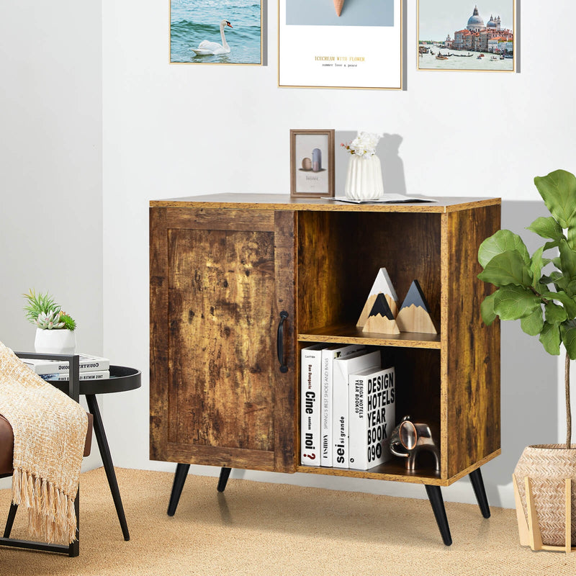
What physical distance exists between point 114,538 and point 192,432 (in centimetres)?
45

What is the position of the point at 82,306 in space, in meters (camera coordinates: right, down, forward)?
(-0.82, 0.07, 6.92)

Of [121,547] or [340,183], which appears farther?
[340,183]

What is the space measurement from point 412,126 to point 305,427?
4.22ft

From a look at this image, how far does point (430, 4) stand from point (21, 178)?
1621mm

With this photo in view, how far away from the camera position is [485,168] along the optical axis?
606 cm

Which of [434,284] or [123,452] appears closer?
[434,284]

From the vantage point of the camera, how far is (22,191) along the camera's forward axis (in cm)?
637

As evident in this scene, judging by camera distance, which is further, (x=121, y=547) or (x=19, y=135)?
(x=19, y=135)

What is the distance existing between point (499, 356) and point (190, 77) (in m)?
1.69

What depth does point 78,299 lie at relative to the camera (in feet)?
22.6

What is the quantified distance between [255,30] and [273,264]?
1.40m

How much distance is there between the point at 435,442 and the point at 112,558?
1.17 metres

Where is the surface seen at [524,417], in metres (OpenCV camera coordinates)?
(0.83, 0.46, 6.07)

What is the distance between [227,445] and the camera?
5651 millimetres

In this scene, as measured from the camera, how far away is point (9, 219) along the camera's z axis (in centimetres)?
627

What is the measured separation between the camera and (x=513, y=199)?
600 cm

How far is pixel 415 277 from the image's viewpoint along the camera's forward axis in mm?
6109

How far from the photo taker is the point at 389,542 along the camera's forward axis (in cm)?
549

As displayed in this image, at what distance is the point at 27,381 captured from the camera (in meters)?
4.93

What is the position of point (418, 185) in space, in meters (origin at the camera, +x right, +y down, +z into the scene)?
(0.47, -0.37, 6.22)
